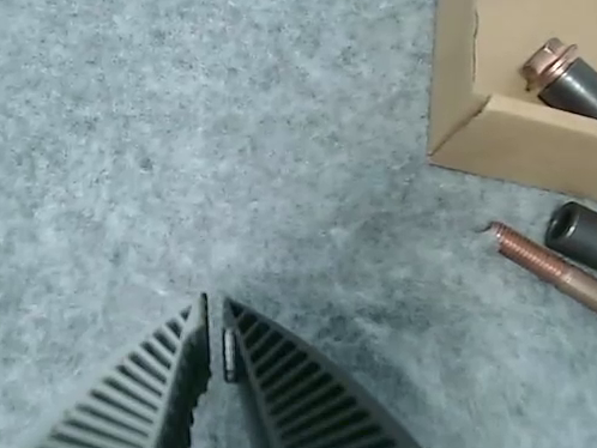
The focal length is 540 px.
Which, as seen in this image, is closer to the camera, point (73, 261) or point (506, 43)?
point (73, 261)

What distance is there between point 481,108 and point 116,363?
0.399ft

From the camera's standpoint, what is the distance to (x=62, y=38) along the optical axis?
18.5cm

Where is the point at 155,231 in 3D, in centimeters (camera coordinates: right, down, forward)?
(-4.4, 0.2, 16.4)

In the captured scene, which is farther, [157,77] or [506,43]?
[506,43]

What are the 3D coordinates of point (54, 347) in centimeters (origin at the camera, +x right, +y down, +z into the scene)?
(-6.8, 3.4, 14.5)

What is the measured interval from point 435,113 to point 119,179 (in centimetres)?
10.8

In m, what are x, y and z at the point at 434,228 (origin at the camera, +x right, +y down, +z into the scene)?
(0.044, 0.001, 0.178)

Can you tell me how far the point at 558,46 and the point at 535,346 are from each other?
0.354 ft

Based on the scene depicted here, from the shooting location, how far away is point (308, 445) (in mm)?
82

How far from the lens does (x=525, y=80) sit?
0.215m

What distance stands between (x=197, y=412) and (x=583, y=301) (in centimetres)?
12.3

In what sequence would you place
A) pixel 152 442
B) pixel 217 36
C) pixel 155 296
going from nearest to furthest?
pixel 152 442, pixel 155 296, pixel 217 36

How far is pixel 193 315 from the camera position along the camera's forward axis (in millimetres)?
117

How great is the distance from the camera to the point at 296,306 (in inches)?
6.35

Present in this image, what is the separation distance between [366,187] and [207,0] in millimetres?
90

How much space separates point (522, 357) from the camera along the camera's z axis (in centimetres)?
16.5

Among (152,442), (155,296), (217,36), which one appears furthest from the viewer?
(217,36)

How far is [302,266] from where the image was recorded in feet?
0.546

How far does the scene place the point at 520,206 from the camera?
0.613 feet

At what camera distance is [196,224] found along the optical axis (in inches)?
6.56

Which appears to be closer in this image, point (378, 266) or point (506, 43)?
point (378, 266)

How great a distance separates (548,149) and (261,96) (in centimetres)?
9.2
